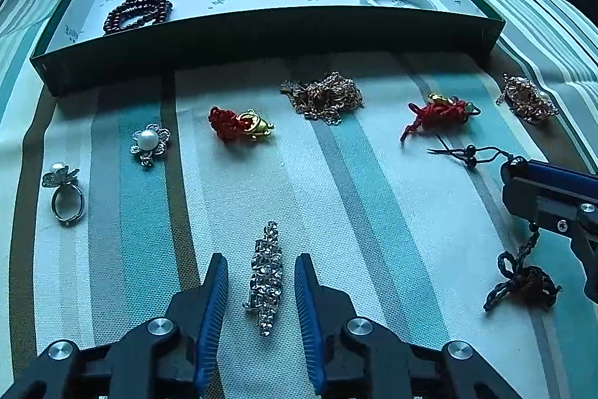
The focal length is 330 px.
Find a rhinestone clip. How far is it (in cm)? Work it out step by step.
Location: (268, 277)
Endpoints: (250, 276), (282, 281)
Span in the image = sqrt((282 - 250)^2 + (281 - 276)^2) = 32 px
Physical span ≈ 1.2 cm
Distance = focal length * physical span / span in the image = 330 * 1.2 / 32 = 12.4 cm
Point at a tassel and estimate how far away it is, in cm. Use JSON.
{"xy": [526, 285], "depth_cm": 11.5}
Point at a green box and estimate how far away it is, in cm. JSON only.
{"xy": [263, 30], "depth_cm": 17.1}
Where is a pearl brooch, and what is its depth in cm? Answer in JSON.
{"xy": [150, 142], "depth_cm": 15.3}
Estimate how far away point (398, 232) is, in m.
0.13
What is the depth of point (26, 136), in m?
0.16
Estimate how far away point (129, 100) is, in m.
0.17
